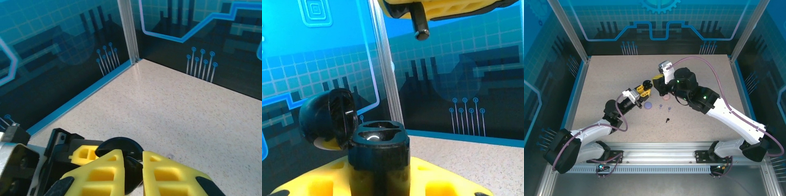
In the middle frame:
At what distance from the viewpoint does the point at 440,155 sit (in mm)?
667

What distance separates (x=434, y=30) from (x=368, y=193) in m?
0.752

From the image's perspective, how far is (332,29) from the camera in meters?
0.699

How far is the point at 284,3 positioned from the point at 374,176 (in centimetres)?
66.7

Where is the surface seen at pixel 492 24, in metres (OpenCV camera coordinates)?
(0.302, -0.223, 0.637)

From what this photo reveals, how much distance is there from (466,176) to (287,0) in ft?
2.293

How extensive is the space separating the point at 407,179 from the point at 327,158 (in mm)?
672

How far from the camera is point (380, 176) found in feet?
0.199

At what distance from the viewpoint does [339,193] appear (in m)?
0.059

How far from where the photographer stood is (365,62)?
32.32 inches

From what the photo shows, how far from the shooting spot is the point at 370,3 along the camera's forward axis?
0.830 meters

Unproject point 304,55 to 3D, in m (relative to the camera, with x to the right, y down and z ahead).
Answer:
(-0.275, -0.131, 0.616)

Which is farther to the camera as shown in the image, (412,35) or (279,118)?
(412,35)

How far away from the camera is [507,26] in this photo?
61.8cm

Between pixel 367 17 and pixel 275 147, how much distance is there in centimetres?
59.0

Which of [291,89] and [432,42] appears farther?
[432,42]

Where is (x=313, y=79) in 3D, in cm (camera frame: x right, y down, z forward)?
(-25.3, -5.9, 64.0)

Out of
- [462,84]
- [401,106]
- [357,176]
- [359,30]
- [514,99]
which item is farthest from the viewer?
[401,106]

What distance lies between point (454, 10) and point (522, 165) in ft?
1.869

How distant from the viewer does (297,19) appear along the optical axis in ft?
1.967

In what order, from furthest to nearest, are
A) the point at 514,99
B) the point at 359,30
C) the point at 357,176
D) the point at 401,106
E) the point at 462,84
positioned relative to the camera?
the point at 401,106 → the point at 359,30 → the point at 462,84 → the point at 514,99 → the point at 357,176

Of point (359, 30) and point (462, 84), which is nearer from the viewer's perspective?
point (462, 84)

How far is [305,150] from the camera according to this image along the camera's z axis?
61.2 cm
